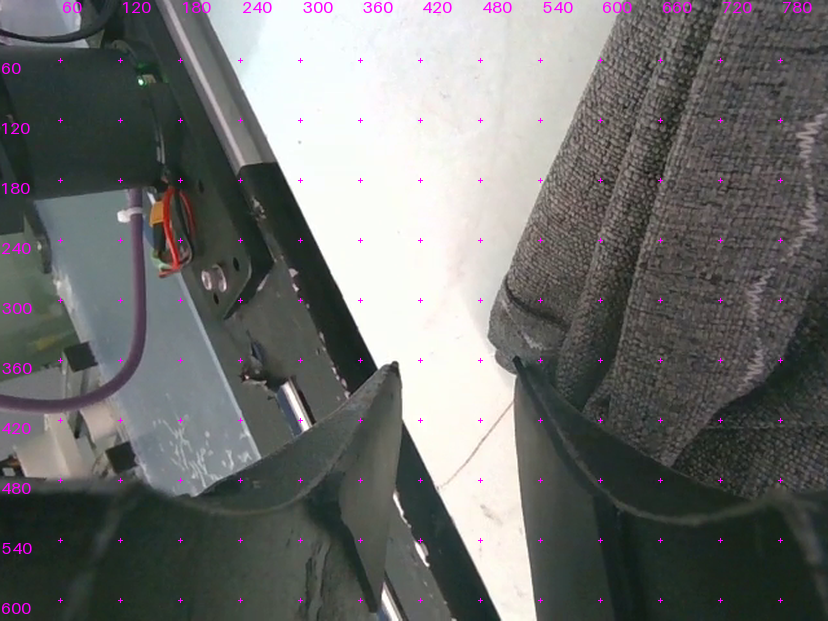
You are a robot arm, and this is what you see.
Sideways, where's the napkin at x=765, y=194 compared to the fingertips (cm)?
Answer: Just about 4.8 cm right.
